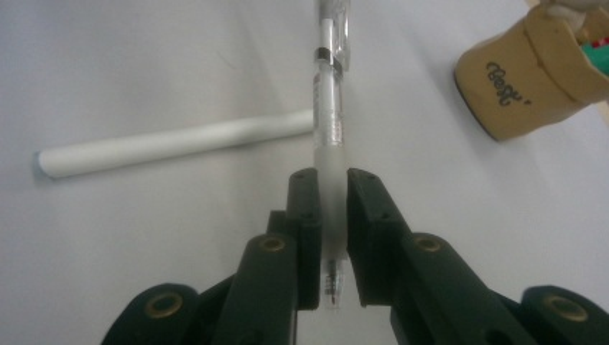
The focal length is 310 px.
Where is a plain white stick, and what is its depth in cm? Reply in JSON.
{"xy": [81, 158], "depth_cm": 12.4}
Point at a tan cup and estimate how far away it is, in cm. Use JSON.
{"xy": [527, 78], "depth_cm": 20.2}
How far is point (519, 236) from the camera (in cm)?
21.6
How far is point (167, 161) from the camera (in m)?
0.145
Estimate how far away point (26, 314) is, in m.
0.109
